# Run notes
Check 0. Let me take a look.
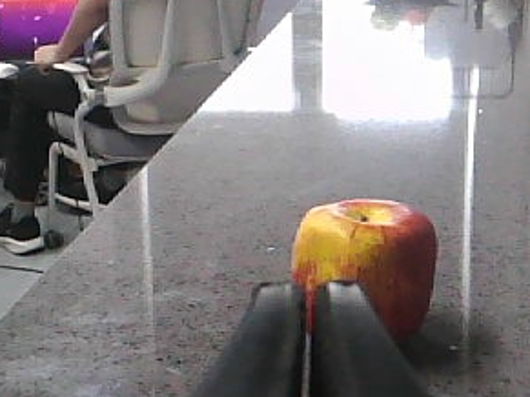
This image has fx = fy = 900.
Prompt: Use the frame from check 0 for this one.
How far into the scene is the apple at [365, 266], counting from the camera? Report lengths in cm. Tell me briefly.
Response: Approximately 40.1 cm.

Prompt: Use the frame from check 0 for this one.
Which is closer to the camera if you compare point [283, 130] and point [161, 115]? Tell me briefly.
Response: That would be point [283, 130].

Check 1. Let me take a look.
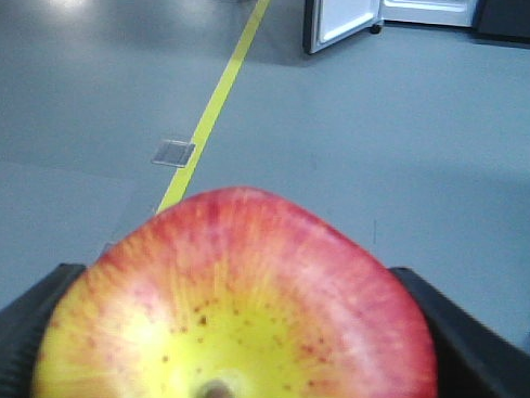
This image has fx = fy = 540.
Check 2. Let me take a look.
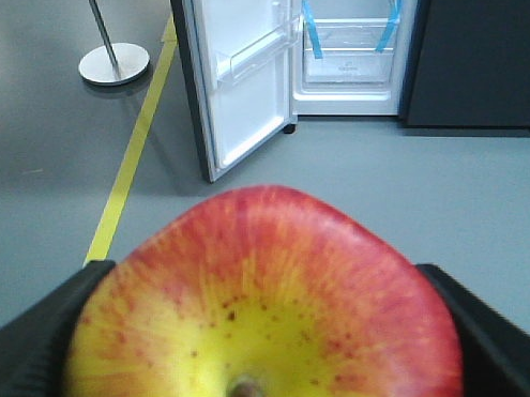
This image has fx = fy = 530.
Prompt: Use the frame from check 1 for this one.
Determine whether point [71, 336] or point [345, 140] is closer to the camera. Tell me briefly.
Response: That's point [71, 336].

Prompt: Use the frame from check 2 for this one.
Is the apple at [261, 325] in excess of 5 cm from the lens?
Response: Yes

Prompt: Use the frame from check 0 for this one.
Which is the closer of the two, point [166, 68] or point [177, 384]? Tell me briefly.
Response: Point [177, 384] is closer.

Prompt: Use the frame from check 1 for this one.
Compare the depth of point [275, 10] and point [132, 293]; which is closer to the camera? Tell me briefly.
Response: That's point [132, 293].

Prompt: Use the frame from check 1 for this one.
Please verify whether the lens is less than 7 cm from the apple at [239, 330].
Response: No

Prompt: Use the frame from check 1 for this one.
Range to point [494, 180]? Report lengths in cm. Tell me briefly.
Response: Maybe 163.2 cm.

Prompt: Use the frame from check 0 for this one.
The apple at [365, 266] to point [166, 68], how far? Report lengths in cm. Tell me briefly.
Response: Approximately 197.7 cm.

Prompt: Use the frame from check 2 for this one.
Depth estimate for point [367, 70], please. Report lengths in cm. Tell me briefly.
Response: It's 171.3 cm away.

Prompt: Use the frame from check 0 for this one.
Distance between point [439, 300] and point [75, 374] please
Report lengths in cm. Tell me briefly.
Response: It comes to 19.0 cm.

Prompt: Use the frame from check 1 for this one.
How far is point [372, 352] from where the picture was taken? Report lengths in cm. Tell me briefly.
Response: Around 8.9 cm.

